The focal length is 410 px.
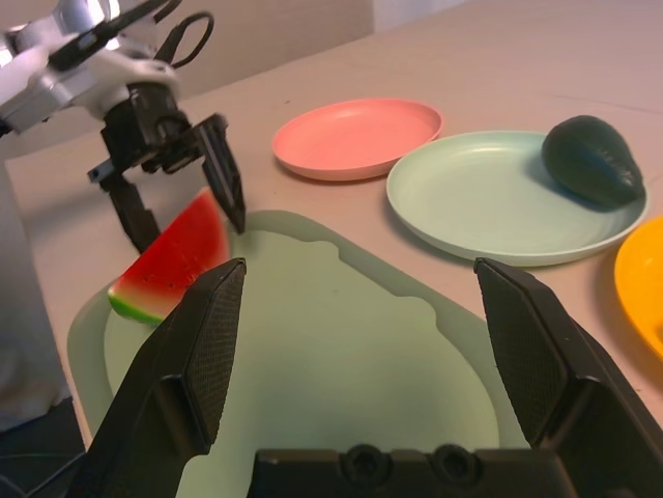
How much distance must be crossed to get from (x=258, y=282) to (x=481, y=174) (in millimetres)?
227

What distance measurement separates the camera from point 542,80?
1.739 ft

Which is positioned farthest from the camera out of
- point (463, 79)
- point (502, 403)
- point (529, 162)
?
point (463, 79)

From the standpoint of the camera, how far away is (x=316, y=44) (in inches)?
40.34

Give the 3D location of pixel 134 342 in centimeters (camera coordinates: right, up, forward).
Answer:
(-13.5, -6.7, 28.6)

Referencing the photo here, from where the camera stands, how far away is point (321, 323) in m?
0.277

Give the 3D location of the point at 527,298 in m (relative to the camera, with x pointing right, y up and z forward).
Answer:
(0.049, -0.012, 0.098)

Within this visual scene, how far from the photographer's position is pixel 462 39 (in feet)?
2.380

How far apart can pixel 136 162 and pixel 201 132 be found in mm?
53

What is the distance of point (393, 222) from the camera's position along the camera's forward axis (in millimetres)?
353

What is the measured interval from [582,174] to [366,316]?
201 millimetres

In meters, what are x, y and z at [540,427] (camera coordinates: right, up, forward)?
(0.046, -0.039, 0.087)

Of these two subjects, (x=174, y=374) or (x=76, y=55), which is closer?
(x=174, y=374)

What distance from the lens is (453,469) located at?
6.2 cm

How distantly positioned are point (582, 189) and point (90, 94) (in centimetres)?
36.9

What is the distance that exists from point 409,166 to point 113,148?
9.76 inches

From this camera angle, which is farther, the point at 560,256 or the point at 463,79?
the point at 463,79

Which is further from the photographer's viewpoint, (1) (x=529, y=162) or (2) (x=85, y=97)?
(1) (x=529, y=162)

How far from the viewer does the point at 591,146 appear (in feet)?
0.986

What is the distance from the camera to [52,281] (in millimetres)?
358

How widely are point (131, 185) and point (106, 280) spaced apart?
0.090 metres

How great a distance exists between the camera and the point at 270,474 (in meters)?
0.061

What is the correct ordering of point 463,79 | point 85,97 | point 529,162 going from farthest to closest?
point 463,79 → point 529,162 → point 85,97
